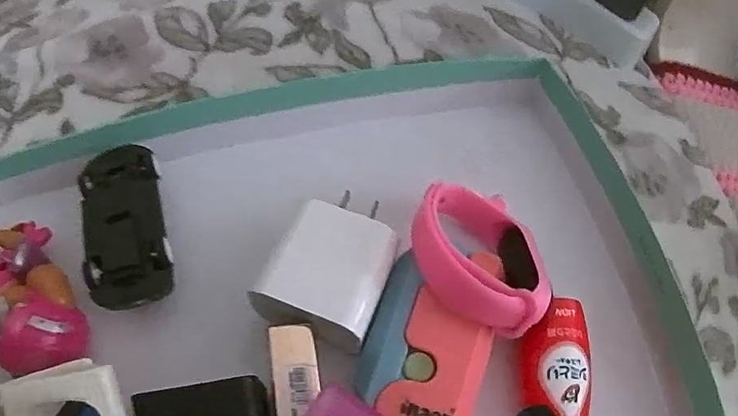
If the teal-rimmed white tray at (594,146) gets towed away from the middle of the image, which side goes last, right or left?
[A] right
[B] left
=> B
If this image were mirrored left-to-right, would the white charger then be to the left or right of the red tube?
[A] right
[B] left
=> A
If this image were shown on a transparent display and viewed from its back, is the red tube to the right or left of the white charger?
[A] left
[B] right
=> A
